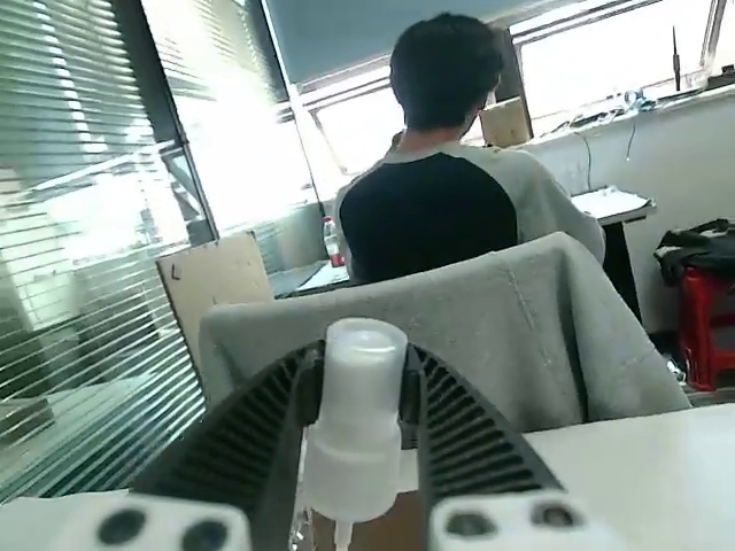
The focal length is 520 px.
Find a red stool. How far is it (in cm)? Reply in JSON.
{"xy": [703, 289], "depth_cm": 178.9}
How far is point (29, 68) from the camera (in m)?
1.221
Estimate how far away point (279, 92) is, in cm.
240.9
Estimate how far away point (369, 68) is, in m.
2.312
